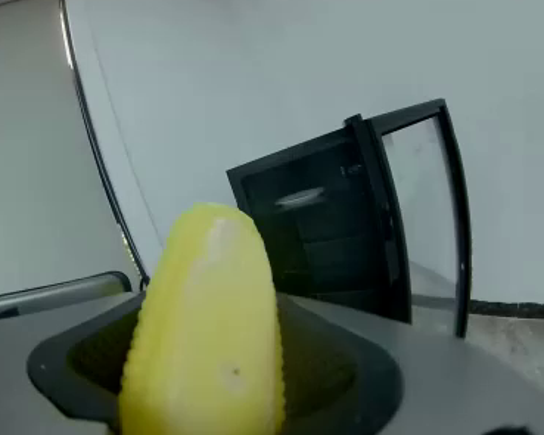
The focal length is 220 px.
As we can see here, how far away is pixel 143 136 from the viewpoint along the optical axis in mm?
816

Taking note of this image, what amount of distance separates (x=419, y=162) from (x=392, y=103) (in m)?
0.41

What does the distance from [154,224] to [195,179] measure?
28.4 cm

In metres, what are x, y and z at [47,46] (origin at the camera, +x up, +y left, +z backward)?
(0.853, 1.089, -0.553)

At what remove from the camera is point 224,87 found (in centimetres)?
106.8

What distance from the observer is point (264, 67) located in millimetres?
1158

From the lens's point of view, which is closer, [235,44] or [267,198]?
[267,198]

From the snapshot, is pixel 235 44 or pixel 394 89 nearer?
pixel 394 89

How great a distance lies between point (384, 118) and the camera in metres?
0.44

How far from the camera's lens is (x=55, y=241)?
68.6 centimetres

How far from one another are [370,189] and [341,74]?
2.510ft

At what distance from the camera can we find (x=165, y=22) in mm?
837

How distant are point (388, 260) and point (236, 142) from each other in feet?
2.94

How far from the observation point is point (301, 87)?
3.612ft

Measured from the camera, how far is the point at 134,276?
0.92 m

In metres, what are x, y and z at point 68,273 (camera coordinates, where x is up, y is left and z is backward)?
(-0.285, 0.870, -0.724)

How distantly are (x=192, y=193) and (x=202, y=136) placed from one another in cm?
29.2

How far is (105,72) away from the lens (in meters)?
0.68

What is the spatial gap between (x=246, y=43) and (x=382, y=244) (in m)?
1.35

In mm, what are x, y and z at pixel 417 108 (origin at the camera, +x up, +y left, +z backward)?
(264, -392, -512)

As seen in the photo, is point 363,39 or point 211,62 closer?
point 363,39
